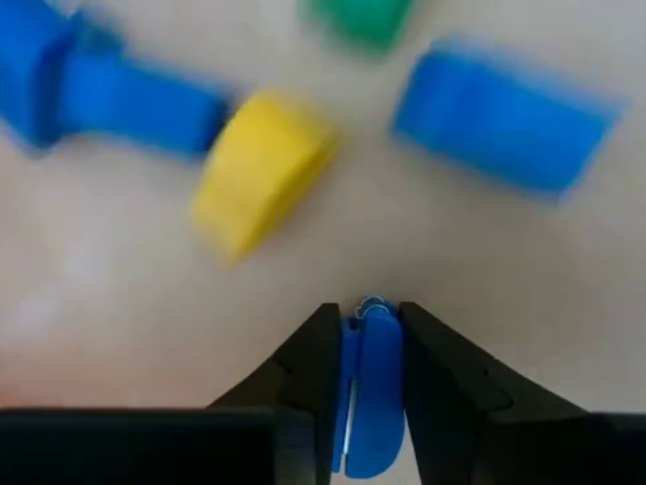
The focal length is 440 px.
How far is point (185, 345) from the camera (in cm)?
13.4
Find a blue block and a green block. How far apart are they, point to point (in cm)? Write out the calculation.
Blue block: at (490, 112), depth ≈ 8.1 cm
Green block: at (365, 20), depth ≈ 8.7 cm
Difference across the image ≈ 3.0 cm
Depth difference = 8.7 − 8.1 = 0.6 cm
Total distance = √(difference across the image² + depth difference²) = √(3.0² + 0.6²) = 3.1 cm
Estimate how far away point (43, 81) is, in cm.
10.6
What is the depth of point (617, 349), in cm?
10.1
